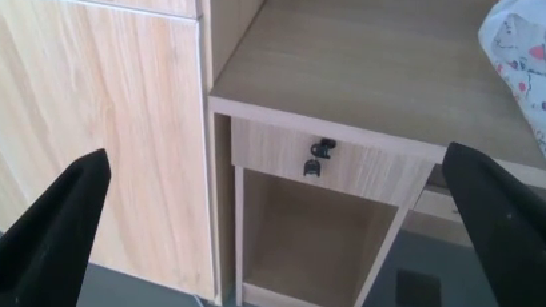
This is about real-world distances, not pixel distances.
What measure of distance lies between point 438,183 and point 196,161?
363 millimetres

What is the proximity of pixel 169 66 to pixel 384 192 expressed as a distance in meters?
0.359

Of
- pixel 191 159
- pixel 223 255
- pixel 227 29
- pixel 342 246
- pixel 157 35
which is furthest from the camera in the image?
pixel 342 246

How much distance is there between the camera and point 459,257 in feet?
3.926

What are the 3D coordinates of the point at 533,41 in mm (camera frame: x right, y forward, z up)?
(391, 707, 167)

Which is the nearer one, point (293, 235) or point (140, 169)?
point (140, 169)

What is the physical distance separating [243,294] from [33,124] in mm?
609

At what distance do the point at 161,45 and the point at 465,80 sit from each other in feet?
1.428

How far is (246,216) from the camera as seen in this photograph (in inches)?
32.97

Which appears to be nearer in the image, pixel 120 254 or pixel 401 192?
pixel 401 192

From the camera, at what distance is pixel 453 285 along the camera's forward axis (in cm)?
114.2

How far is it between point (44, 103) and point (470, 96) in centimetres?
64.9

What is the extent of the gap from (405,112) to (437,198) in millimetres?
139

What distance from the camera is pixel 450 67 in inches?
27.07

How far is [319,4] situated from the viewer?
78.6 centimetres

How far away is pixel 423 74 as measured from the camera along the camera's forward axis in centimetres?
67.0

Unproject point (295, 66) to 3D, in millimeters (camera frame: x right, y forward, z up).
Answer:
(32, 661, 128)

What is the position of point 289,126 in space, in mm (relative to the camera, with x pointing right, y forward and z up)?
(20, 599, 35)

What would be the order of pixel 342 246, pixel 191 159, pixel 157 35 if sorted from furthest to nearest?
1. pixel 342 246
2. pixel 191 159
3. pixel 157 35

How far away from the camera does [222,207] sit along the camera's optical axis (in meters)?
0.798

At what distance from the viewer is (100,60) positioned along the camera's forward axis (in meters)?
0.602

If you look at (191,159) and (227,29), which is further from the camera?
(191,159)

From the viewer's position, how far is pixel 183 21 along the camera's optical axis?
1.753ft
